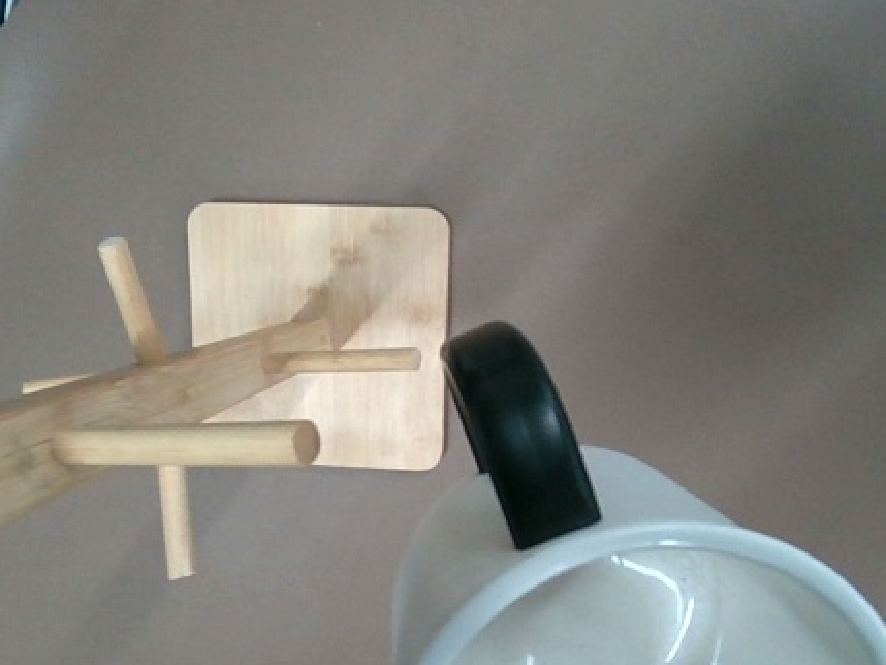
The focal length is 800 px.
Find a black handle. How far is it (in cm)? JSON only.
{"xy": [511, 407], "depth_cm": 13.0}
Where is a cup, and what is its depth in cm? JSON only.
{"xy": [639, 649], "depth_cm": 20.9}
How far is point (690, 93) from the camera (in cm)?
45.1
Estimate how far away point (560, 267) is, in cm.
48.1
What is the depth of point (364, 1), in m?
0.457
